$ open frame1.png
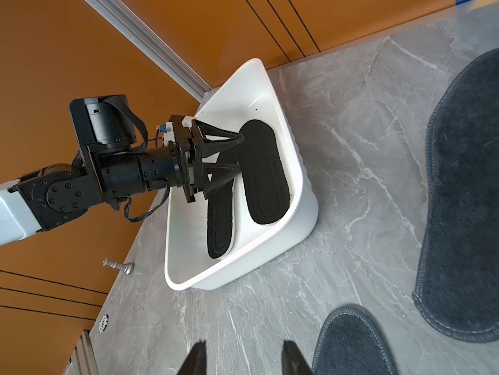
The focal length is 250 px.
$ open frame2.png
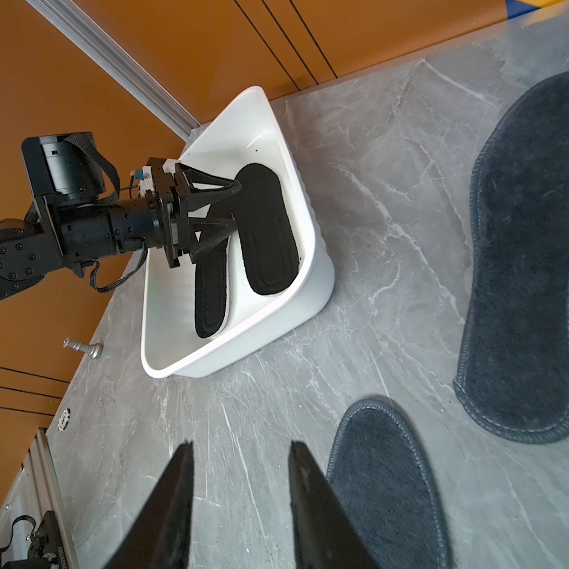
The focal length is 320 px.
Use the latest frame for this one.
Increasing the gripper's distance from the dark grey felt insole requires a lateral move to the left.
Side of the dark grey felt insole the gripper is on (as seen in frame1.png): left
